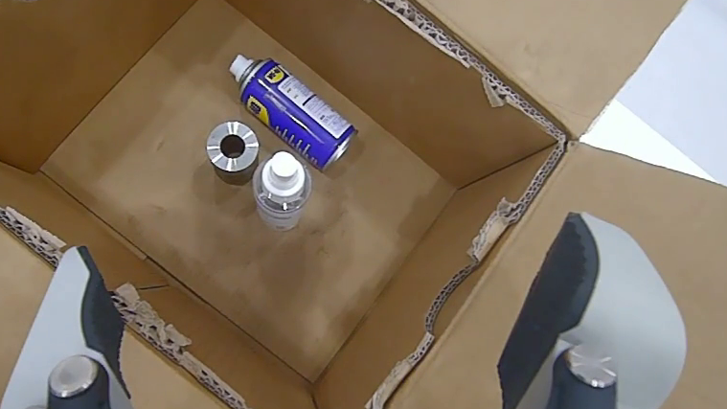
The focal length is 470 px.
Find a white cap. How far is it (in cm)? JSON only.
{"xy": [282, 173], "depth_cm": 27.3}
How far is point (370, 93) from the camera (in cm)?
38.3
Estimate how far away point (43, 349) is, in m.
0.087
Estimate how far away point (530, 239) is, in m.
0.251
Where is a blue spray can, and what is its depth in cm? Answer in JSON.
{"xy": [303, 121], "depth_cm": 36.2}
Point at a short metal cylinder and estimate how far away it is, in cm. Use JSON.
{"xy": [230, 146], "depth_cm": 35.9}
